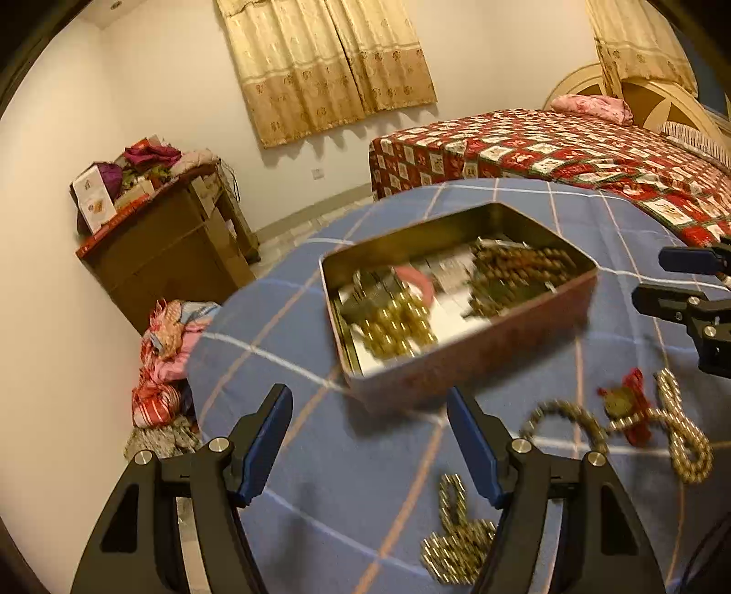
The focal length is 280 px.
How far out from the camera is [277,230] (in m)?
2.167

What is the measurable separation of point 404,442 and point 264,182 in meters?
2.238

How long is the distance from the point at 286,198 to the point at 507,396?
7.475 feet

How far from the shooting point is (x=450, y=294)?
9.57 inches

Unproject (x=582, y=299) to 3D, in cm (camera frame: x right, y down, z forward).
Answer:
(15.5, -1.1, 16.0)

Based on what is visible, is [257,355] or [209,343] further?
[209,343]

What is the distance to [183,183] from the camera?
78.4 cm

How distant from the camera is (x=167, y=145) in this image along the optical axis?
53.66 inches

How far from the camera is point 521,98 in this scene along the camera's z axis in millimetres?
1834

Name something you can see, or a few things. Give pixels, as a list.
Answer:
- red-tasselled charm [624, 405]

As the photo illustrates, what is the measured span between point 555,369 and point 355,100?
2.277 m

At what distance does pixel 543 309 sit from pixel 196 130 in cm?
230.9

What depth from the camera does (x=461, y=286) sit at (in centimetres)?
24.7

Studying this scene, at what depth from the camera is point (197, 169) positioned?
3.313 feet

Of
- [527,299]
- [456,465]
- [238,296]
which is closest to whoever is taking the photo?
[456,465]

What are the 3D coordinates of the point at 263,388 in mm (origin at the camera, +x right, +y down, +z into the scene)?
(-84, 59, 209)

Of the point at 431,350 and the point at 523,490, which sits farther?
the point at 431,350

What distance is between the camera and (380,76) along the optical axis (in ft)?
5.260
